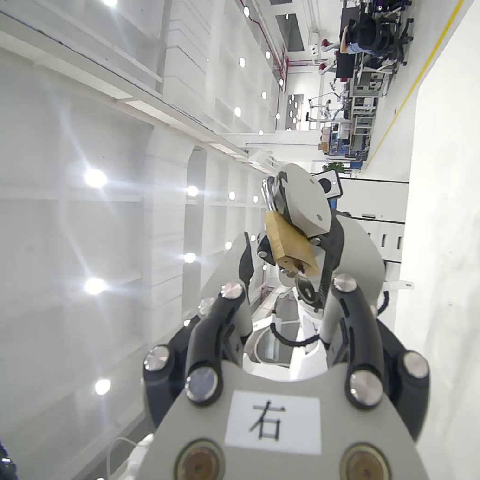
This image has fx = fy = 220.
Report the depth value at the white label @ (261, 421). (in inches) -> The distance between the lens and the white label @ (261, 421) is 2.2 inches.
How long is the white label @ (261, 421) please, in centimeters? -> Tip to tip, the white label @ (261, 421) measures about 2.4 centimeters.
